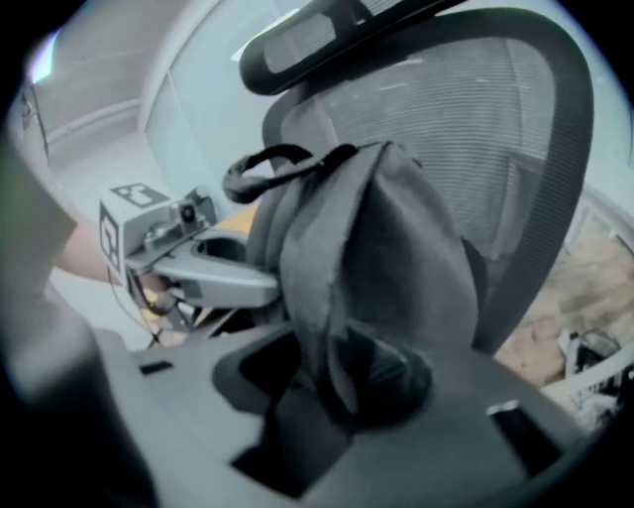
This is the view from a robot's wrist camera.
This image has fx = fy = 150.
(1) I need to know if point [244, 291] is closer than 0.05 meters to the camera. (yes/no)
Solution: No
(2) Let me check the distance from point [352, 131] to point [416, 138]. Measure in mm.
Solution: Straight line: 92 millimeters.
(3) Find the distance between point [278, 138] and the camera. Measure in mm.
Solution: 283 millimeters.
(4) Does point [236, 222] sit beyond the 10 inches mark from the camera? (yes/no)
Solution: Yes
